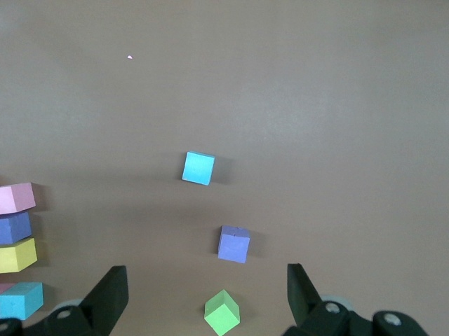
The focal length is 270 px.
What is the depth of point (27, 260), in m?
0.631
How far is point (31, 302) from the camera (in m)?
0.640
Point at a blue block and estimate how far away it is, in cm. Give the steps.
Position in the image: (234, 239)
Edge pixels: (231, 260), (236, 228)
Size in pixels = √((236 - 231)² + (260 - 228)²) = 32 px
True size ≈ 7.4 cm
Depth = focal length × true size / size in pixels = 270 × 7.4 / 32 = 62.4 cm
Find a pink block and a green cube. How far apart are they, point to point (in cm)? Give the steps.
Pink block: pixel (16, 196), depth ≈ 59.6 cm
Green cube: pixel (222, 311), depth ≈ 61.2 cm
Difference in the image plane ≈ 52.6 cm
Depth difference = 61.2 - 59.6 = 1.6 cm
Total distance = √(difference in the image plane² + depth difference²) = √(52.6² + 1.6²) = 52.6 cm
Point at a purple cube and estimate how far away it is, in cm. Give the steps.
Position in the image: (15, 224)
Edge pixels: (12, 214), (16, 241)
Size in pixels = √((16 - 12)² + (241 - 214)²) = 27 px
True size ≈ 6.3 cm
Depth = focal length × true size / size in pixels = 270 × 6.3 / 27 = 63.0 cm
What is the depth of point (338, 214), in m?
0.640
